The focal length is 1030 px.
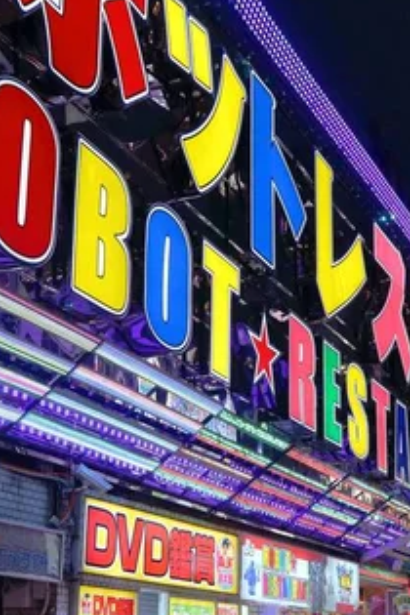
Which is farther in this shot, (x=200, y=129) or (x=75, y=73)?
(x=200, y=129)

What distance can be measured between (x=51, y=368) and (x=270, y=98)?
814cm

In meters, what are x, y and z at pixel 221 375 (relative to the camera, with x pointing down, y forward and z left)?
(0.83, 12.42, -0.20)

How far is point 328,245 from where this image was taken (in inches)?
698

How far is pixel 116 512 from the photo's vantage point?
464 inches

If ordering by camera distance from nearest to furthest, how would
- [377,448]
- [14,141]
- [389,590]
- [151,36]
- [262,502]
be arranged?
[14,141], [151,36], [262,502], [377,448], [389,590]

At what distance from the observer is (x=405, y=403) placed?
2169cm

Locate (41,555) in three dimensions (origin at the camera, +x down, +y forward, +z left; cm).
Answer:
(255, 1043, 168)

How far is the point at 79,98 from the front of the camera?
10.8 meters

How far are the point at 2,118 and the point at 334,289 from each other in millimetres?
9479

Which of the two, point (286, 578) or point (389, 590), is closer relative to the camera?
point (286, 578)

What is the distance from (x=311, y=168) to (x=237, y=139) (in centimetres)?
480

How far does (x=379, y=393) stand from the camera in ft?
63.9

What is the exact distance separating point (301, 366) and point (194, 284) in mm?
2921

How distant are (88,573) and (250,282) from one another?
6083 millimetres

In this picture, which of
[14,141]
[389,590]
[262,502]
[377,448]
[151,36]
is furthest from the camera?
[389,590]

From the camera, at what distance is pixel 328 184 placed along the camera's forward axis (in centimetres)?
1862

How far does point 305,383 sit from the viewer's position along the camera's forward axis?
15.3 meters

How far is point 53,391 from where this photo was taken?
985 centimetres

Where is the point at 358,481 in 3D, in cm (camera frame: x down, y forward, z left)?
(306, 1795, -271)

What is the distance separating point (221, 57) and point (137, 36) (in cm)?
288

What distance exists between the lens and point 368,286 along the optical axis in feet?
69.7

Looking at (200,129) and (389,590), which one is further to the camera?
(389,590)
